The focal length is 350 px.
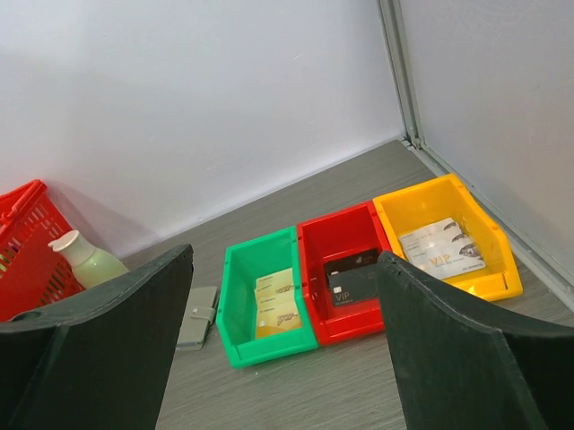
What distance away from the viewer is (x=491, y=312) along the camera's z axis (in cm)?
8.2

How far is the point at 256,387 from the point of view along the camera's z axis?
1.480 feet

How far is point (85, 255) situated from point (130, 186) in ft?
0.740

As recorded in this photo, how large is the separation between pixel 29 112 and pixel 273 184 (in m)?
0.501

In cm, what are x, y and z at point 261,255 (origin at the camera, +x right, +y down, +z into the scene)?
(-4.3, 6.6, 56.6)

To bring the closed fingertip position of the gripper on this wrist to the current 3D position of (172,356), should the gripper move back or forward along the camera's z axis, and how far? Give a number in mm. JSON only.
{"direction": "back", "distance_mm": 22}

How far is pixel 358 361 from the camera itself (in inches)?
16.76

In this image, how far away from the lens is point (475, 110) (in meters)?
0.496

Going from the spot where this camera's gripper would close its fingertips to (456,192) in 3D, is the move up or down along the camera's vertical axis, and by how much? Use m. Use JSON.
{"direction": "up", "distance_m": 0.048}

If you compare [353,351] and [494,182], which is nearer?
[353,351]

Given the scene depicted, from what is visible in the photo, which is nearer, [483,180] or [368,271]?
[368,271]

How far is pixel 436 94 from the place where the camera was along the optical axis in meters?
0.603

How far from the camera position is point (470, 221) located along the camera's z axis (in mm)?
452

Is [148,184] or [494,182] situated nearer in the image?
[494,182]

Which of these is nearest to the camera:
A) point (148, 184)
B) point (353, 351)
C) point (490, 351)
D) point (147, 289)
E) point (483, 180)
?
point (490, 351)

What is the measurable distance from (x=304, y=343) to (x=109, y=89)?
0.579 meters

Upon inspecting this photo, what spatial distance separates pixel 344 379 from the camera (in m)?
0.415

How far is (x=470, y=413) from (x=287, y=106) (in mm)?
700

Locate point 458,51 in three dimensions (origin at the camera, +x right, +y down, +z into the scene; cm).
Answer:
(23.5, -22.6, 48.0)

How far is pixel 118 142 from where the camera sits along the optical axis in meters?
0.716

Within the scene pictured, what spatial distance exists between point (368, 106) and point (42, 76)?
0.627 m

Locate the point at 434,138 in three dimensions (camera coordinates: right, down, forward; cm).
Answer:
(28.6, -15.0, 68.5)

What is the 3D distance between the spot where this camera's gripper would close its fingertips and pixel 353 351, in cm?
33.6

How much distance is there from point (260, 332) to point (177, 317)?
0.397m

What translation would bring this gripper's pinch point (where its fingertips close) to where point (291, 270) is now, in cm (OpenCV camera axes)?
(0.7, 7.3, 42.6)

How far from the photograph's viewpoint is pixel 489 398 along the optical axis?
0.220 feet

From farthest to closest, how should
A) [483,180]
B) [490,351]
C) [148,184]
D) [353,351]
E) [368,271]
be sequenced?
[148,184] > [483,180] > [368,271] > [353,351] > [490,351]
